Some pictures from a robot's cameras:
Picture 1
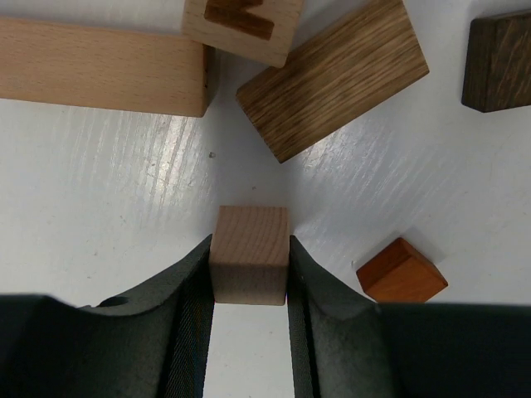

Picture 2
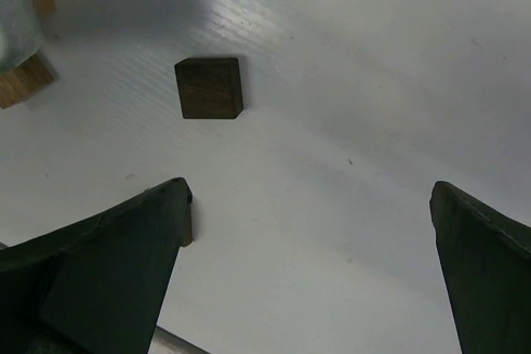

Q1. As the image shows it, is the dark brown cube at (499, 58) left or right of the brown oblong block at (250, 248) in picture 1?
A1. right

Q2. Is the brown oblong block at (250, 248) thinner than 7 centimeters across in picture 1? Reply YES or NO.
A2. YES

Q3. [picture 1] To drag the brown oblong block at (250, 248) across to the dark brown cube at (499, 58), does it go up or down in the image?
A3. up

